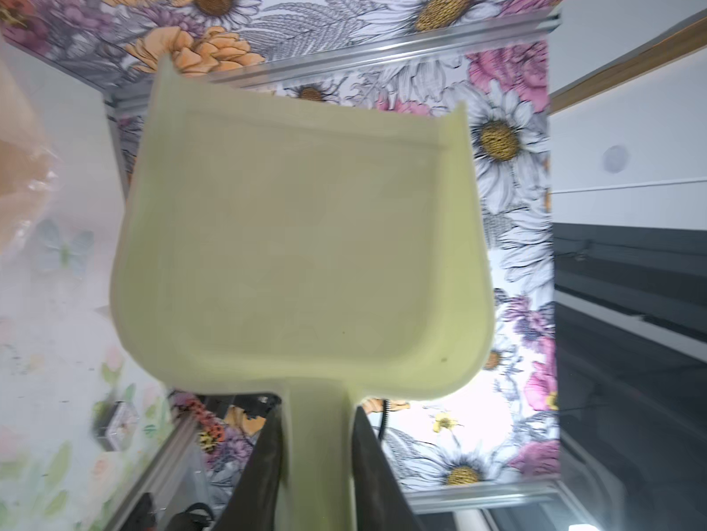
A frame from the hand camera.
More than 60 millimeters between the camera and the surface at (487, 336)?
Yes.
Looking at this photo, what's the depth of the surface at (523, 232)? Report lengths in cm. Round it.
It's roughly 76 centimeters from the lens.
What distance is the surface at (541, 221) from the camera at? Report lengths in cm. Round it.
Estimated at 76 centimeters.
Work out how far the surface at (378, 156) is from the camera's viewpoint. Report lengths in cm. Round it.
Somewhere near 13 centimeters.
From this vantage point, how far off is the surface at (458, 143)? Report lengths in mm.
Its depth is about 139 millimeters.
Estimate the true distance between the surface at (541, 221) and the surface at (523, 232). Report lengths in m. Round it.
I'd say 0.05 meters.
